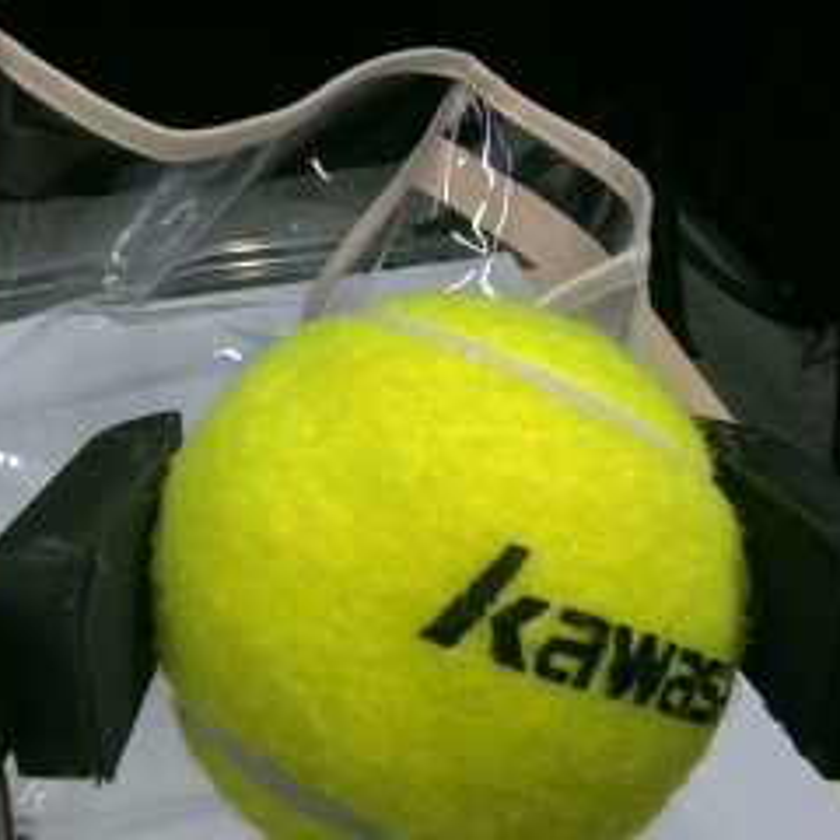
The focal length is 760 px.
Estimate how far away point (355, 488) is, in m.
0.067
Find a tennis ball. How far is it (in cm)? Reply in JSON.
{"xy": [453, 586], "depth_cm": 6.5}
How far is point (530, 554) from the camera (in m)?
0.065
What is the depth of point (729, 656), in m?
0.075
